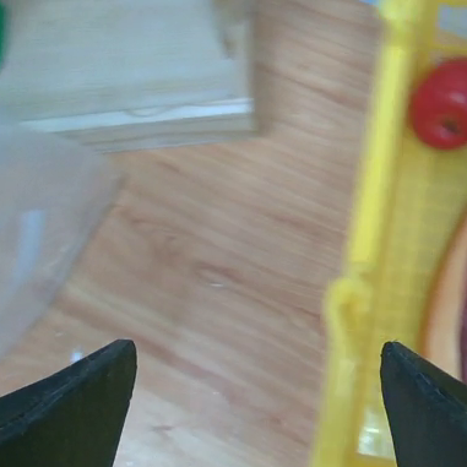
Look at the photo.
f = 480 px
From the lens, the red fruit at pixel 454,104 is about 41.5 cm away.
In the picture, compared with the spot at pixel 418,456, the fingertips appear higher.
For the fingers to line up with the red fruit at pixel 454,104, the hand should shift 16.1 cm right.
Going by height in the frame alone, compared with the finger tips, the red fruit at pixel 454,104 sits higher.
